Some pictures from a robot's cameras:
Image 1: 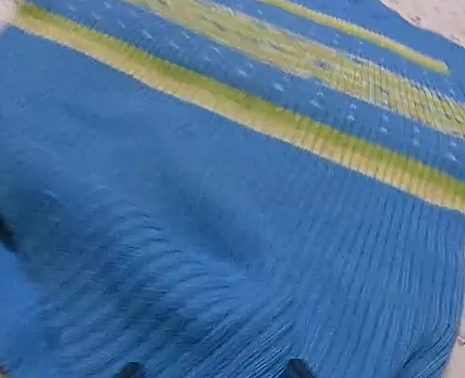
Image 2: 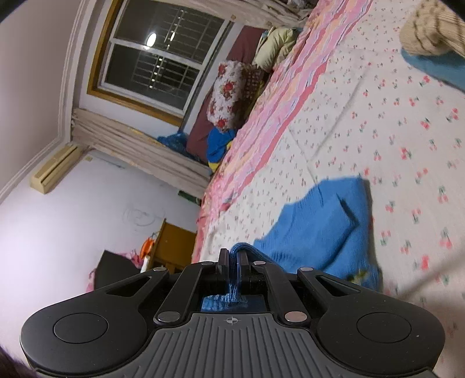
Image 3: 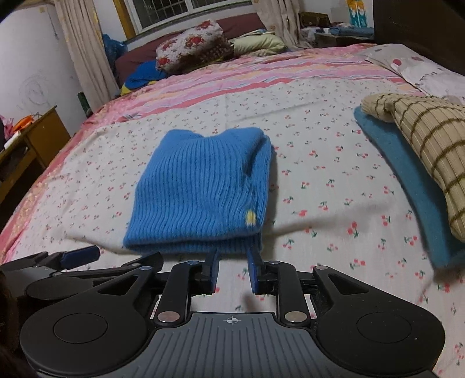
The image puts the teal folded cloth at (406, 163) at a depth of 19.4 cm.
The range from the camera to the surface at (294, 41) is 153.1 cm.
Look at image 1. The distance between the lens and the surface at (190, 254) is 17.8 cm.
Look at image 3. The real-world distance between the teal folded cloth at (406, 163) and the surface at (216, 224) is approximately 23.4 cm.
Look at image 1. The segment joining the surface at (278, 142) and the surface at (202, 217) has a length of 9.6 cm.
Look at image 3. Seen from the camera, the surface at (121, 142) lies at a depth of 54.1 cm.
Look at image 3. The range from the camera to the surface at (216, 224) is 21.3 cm.
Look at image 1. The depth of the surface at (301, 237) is 22.3 cm.
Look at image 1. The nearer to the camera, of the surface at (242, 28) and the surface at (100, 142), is the surface at (100, 142).
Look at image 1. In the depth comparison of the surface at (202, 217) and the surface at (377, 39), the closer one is the surface at (202, 217).
